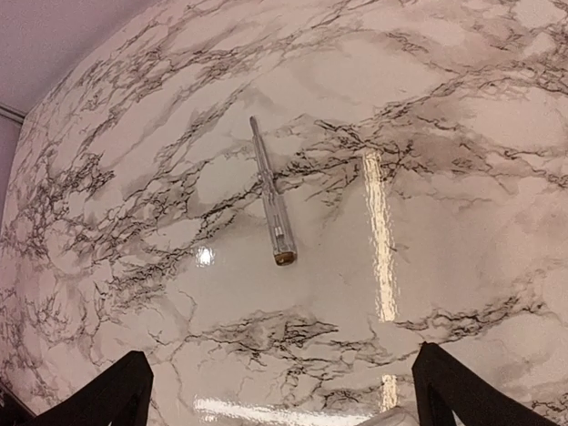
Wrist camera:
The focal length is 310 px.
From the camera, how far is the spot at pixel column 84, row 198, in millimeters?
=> 368
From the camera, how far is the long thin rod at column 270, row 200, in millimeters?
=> 234
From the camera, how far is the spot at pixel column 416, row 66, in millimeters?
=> 214
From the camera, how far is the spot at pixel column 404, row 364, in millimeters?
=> 177
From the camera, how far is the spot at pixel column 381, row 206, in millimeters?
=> 206
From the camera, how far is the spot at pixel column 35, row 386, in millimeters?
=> 365
